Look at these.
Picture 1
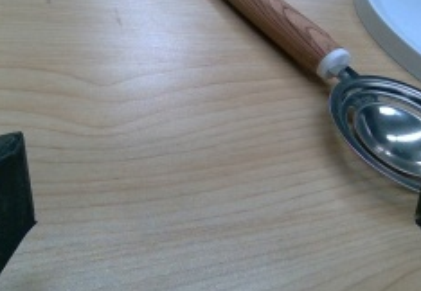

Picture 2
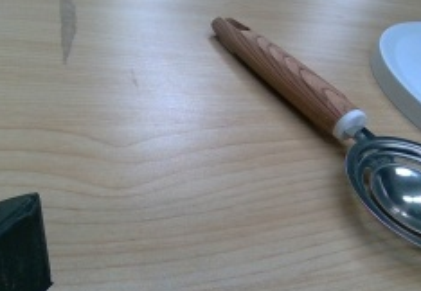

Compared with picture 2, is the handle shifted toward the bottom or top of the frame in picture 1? top
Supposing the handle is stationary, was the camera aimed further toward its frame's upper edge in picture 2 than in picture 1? yes
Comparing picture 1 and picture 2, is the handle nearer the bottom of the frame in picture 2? yes
